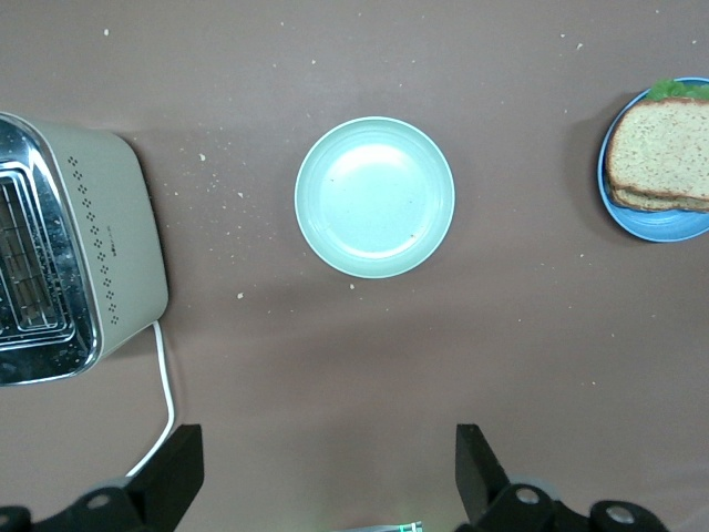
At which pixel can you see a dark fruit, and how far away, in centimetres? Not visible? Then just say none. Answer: none
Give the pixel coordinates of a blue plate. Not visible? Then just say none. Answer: x=663, y=226
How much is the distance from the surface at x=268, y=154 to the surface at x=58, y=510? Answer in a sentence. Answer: The distance of the surface at x=268, y=154 from the surface at x=58, y=510 is about 62.6 centimetres.
